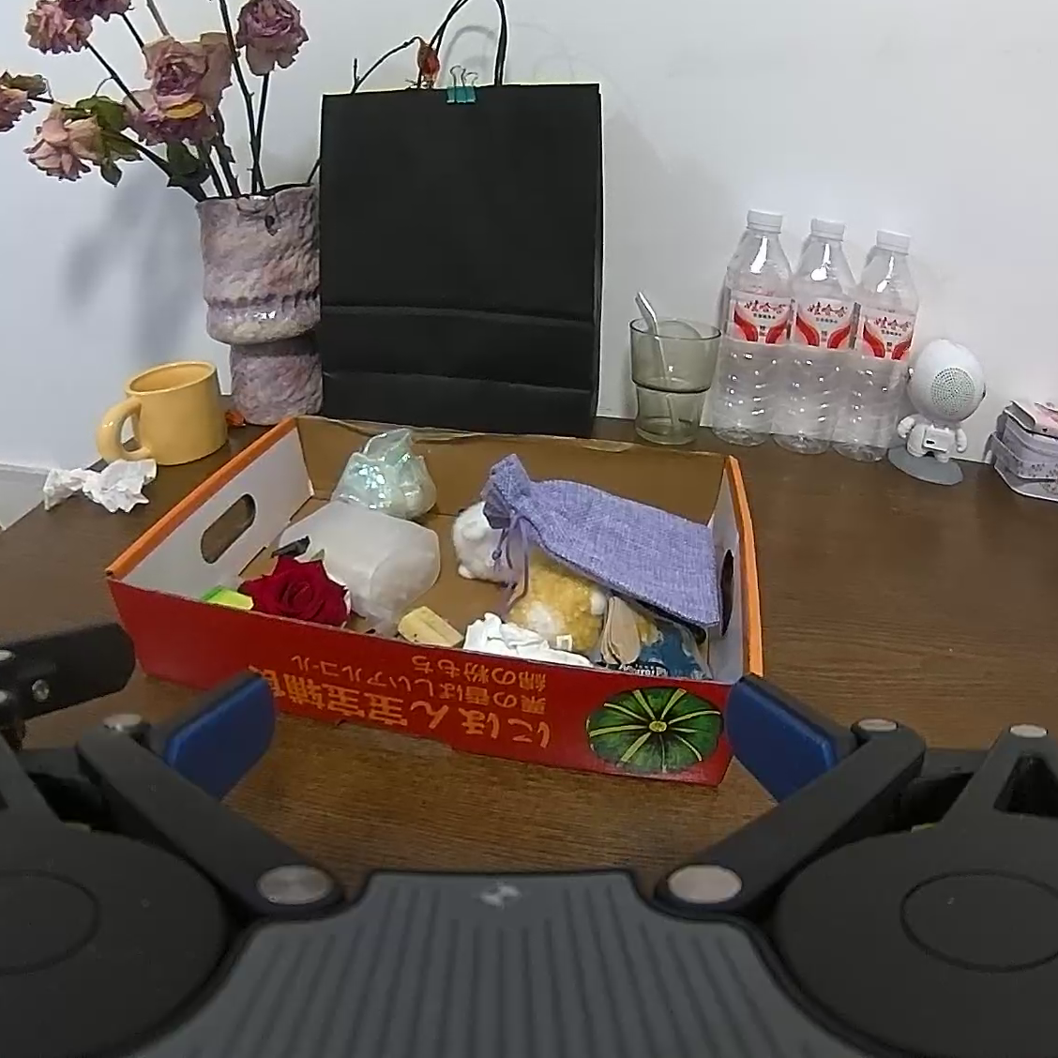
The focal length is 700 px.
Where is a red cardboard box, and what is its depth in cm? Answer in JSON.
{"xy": [607, 721], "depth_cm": 29.5}
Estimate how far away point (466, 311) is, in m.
0.593
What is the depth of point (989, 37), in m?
0.420
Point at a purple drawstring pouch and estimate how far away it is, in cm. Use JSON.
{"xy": [649, 556], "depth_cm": 38.6}
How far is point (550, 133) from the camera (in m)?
0.513
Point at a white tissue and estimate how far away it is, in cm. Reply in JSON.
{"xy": [117, 484], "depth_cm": 55.2}
